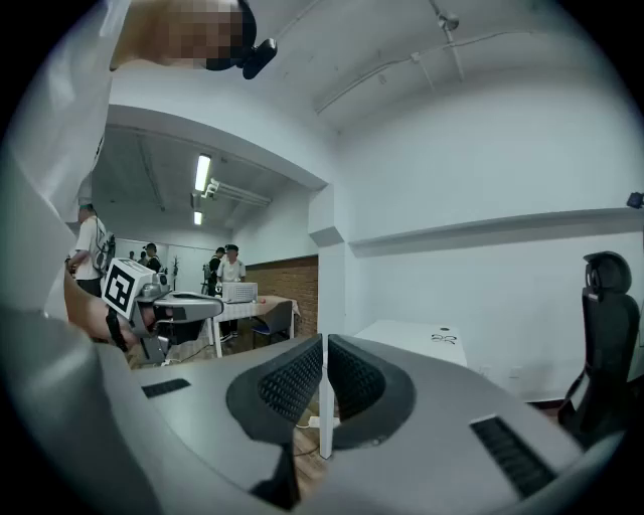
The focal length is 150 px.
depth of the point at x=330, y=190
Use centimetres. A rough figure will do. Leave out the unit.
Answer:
159
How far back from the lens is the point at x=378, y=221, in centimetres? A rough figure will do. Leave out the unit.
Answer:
136
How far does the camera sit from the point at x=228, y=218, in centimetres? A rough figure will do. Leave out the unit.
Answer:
516
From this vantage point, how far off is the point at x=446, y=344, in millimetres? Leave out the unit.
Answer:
626
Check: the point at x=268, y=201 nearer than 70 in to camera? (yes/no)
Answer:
no
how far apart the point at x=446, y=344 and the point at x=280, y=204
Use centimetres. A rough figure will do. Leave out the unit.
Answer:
319
